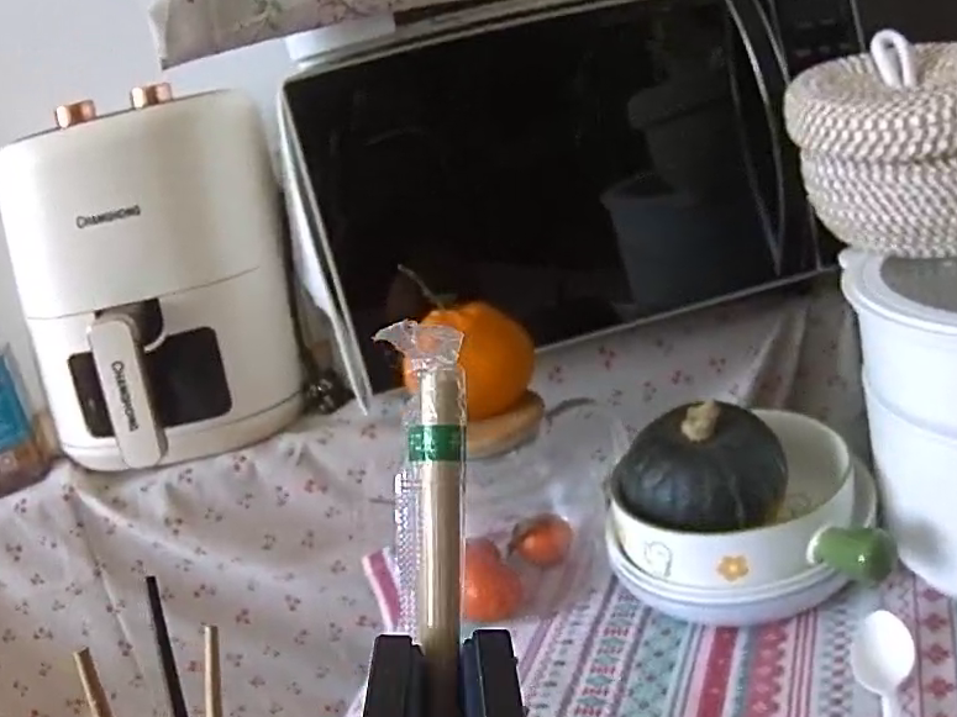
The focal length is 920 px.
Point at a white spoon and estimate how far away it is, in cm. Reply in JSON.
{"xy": [885, 652], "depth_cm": 44.3}
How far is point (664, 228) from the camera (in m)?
0.685
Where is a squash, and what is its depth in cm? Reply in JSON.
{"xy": [708, 468], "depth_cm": 51.2}
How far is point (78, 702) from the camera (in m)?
0.753
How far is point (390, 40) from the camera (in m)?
0.599
